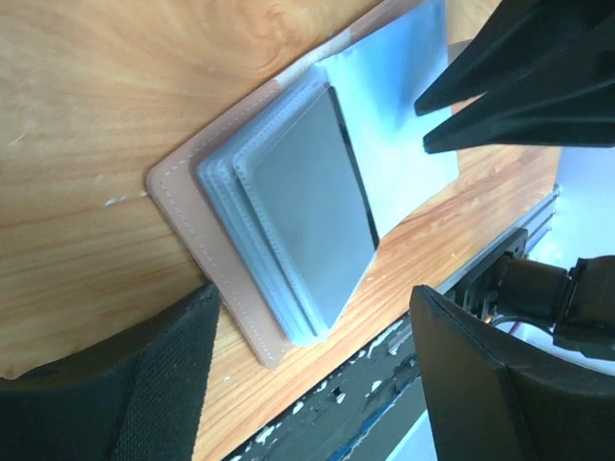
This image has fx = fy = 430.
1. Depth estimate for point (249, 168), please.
~13.2 centimeters
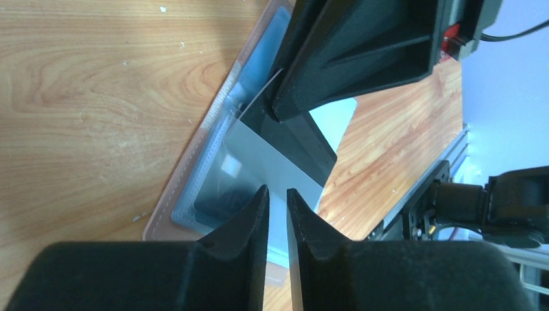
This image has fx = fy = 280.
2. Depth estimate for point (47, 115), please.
~9.6 centimeters
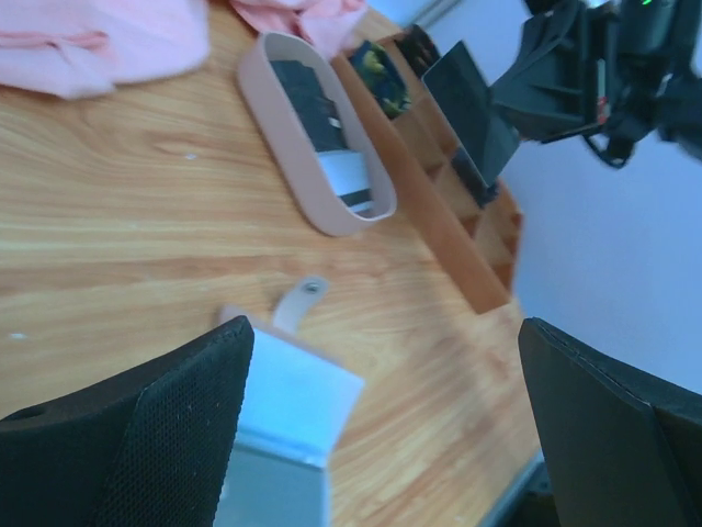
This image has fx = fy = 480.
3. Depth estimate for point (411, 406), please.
~42.2 centimeters
